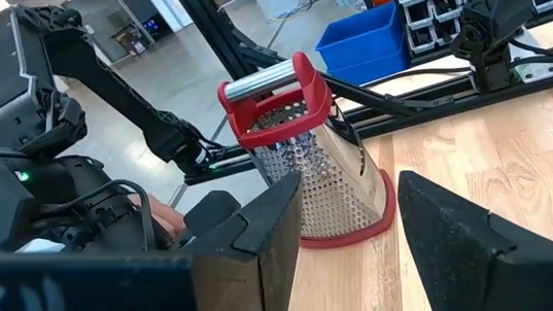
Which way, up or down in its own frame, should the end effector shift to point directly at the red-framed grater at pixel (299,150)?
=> down
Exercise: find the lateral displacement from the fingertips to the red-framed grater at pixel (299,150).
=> left by 3.1 cm
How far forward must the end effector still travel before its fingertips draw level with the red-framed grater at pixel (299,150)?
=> 24.4 cm
